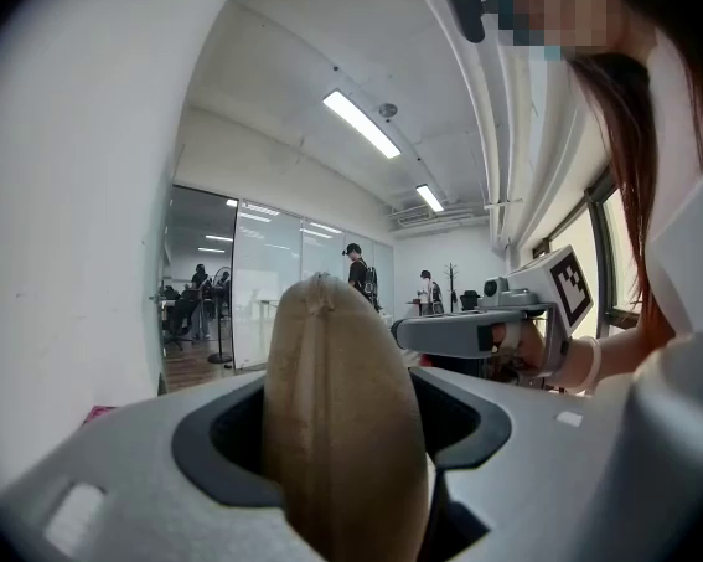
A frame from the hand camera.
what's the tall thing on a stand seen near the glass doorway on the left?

it looks like a black standing fan.

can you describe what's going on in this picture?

it's a wide-angle view of a bright white office-like room with glass partitions and ceiling lights. a person with long hair is on the right with a hand-held gripper device, and a couple of people in dark caps are standing further back. a smooth tan, rounded object is up close at the front.

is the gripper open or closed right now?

closed around an object

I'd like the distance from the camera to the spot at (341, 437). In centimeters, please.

7 centimetres.

